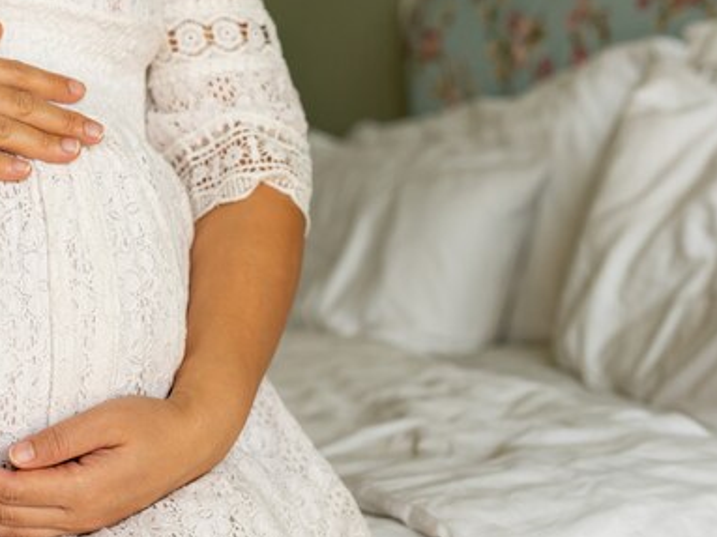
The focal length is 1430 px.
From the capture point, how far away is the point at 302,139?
1.15 metres

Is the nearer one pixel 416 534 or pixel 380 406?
pixel 416 534

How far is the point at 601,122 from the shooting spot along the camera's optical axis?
2.13 metres

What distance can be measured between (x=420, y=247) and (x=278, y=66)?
110 centimetres

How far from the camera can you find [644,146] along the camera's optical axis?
185cm

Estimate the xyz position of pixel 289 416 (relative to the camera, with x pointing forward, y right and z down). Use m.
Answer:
(1.08, -0.05, 0.11)

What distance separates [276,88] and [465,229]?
42.7 inches

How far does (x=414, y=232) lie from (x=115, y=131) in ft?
4.14

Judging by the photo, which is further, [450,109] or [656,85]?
[450,109]

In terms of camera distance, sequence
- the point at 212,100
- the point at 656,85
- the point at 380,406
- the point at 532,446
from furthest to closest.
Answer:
the point at 656,85 > the point at 380,406 > the point at 532,446 > the point at 212,100

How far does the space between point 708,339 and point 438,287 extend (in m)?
0.69

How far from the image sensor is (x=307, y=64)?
11.2 ft

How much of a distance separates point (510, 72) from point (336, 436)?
4.25 ft

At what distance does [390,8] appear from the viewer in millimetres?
3078

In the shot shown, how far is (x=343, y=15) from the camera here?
10.7 feet

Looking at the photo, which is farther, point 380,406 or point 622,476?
point 380,406

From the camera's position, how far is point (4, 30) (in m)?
1.00

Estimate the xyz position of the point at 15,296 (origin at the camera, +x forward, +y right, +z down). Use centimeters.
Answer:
(88, -21, 2)

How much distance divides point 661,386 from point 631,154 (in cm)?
37

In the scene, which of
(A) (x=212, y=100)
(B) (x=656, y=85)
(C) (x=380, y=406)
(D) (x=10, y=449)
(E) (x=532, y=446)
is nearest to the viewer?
(D) (x=10, y=449)

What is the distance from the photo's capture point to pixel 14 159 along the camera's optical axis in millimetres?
922

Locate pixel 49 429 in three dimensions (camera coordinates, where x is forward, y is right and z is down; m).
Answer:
(0.88, -0.19, 0.10)

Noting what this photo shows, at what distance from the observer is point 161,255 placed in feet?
3.23
